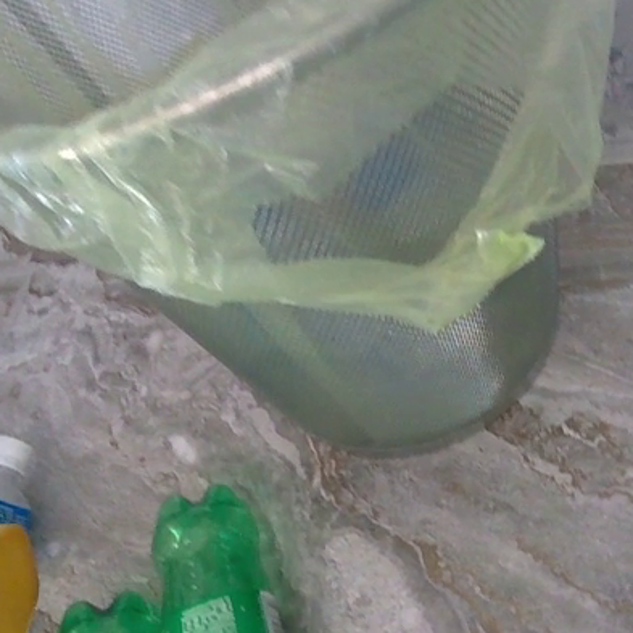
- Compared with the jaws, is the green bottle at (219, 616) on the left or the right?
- The answer is left.
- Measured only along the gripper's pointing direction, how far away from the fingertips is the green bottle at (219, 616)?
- About 14.8 cm, forward only.
